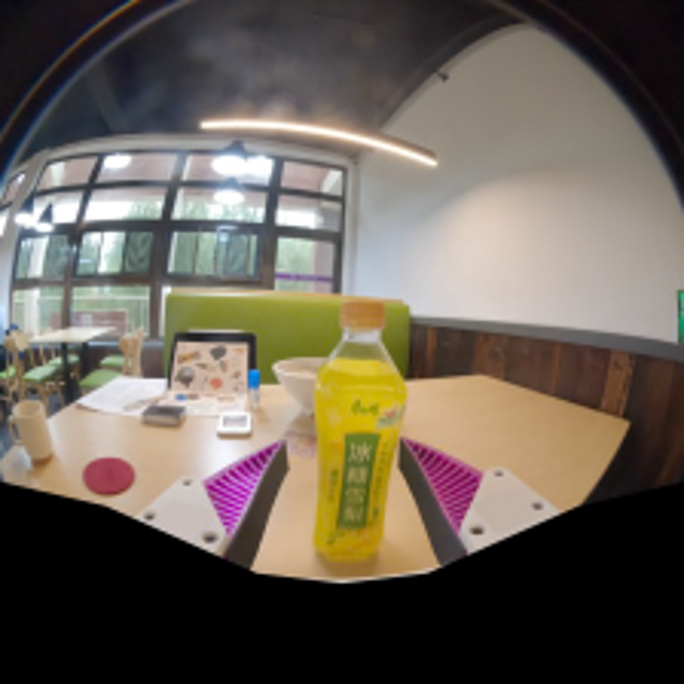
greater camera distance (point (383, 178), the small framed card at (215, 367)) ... point (383, 178)
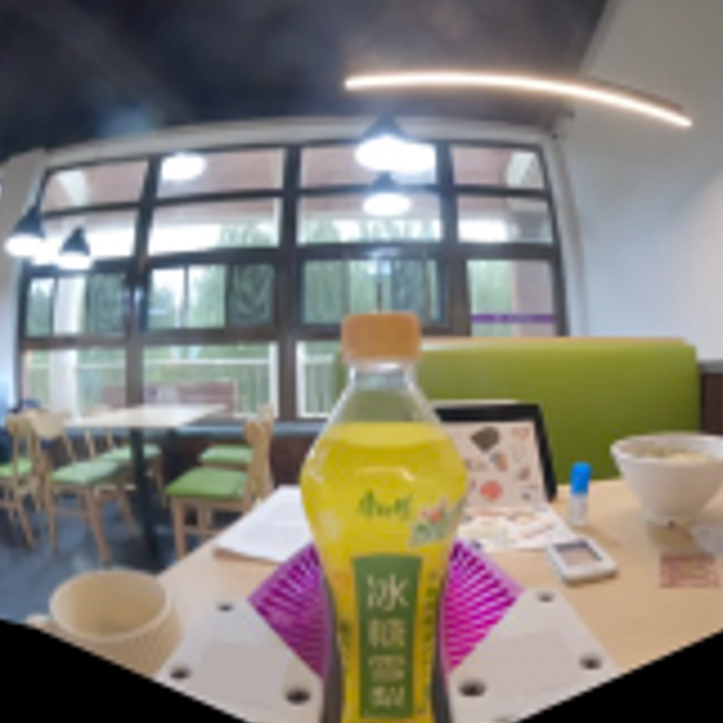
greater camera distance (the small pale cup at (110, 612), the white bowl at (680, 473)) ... white bowl
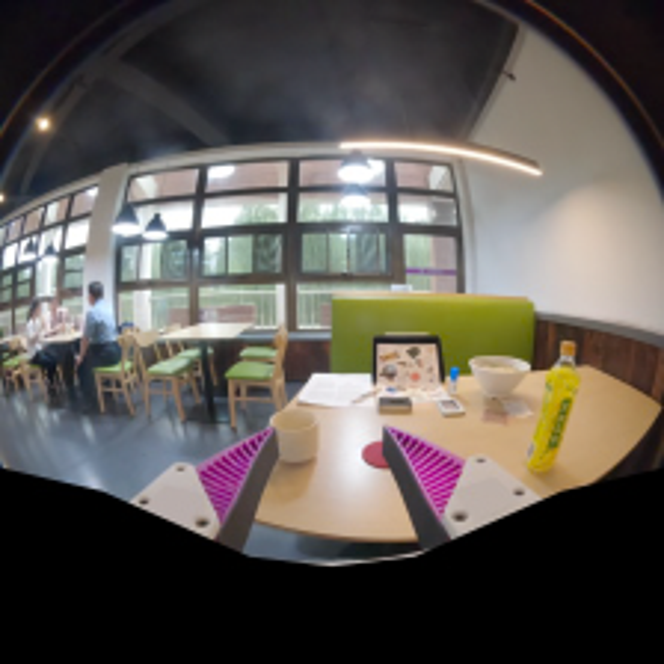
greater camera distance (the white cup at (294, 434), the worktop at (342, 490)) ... white cup
